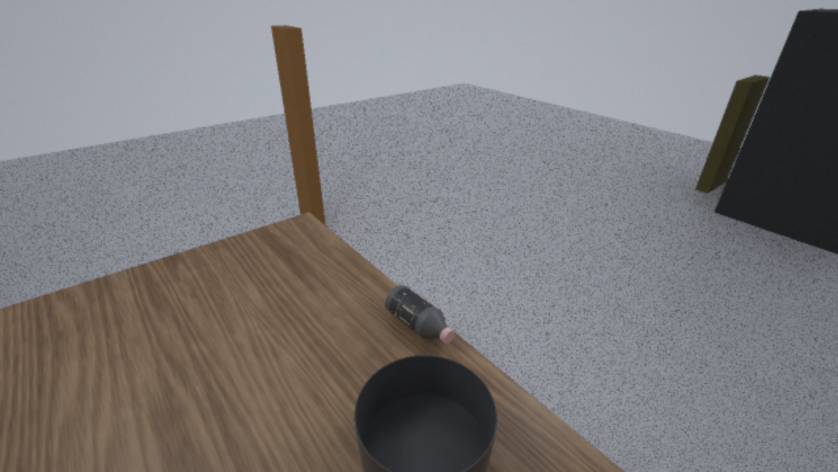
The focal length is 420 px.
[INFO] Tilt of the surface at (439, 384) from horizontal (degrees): 87
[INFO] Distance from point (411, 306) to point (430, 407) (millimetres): 213
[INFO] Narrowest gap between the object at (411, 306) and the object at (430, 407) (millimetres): 105
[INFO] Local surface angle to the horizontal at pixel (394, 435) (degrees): 0
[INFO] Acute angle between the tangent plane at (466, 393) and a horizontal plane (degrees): 87
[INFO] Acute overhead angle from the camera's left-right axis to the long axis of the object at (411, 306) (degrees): 47
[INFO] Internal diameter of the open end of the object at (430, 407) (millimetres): 210
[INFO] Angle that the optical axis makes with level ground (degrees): 31
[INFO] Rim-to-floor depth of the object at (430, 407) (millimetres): 93
